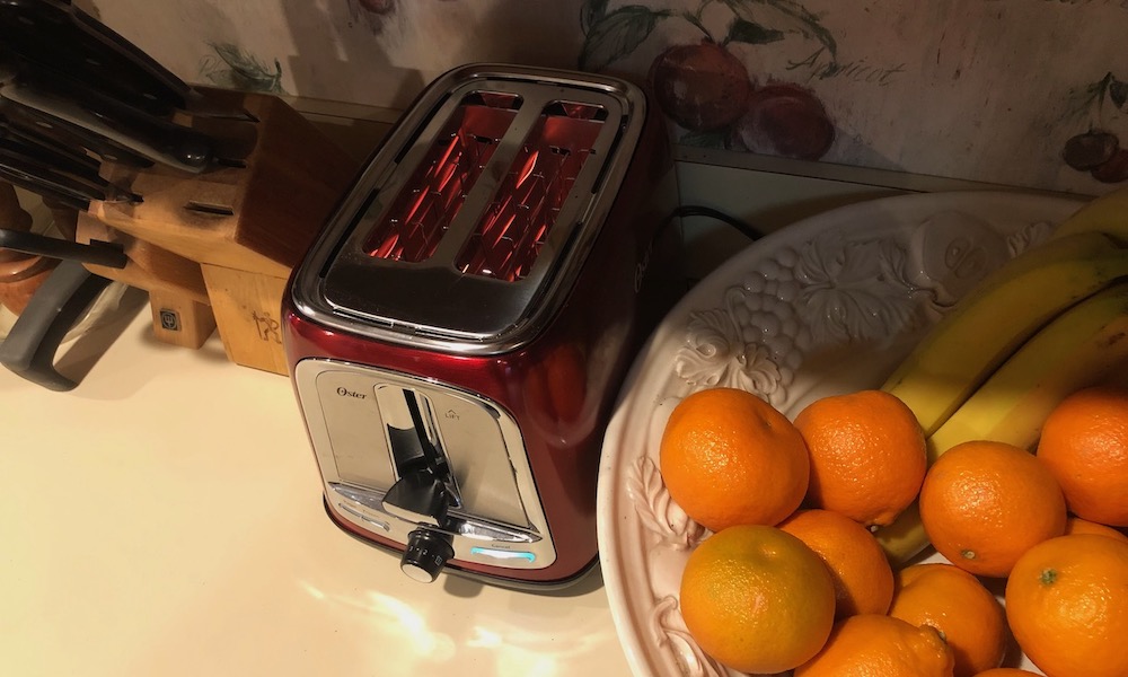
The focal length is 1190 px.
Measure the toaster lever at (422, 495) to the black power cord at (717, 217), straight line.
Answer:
roughly 10.1 inches
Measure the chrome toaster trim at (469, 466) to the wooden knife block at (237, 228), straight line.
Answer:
roughly 7.1 inches
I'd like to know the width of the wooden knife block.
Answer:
roughly 4.8 inches
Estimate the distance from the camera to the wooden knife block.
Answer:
roughly 25.2 inches
